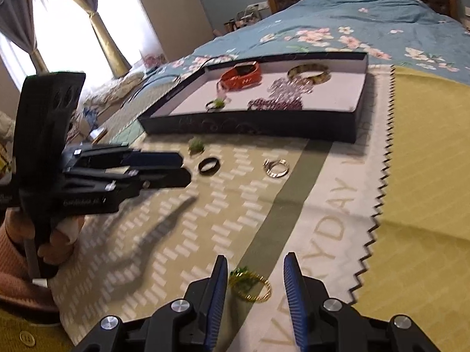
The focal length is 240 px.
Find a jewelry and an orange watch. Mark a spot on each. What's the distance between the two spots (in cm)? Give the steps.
Jewelry: pixel (270, 164), depth ≈ 19.9 cm
Orange watch: pixel (231, 82), depth ≈ 32.2 cm
Difference in the image plane ≈ 15.7 cm
Depth difference = 32.2 − 19.9 = 12.3 cm
Straight-line distance = √(difference in the image plane² + depth difference²) = √(15.7² + 12.3²) = 19.9 cm
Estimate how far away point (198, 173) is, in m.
0.221
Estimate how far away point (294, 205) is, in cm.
16.5
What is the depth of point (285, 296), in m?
0.125
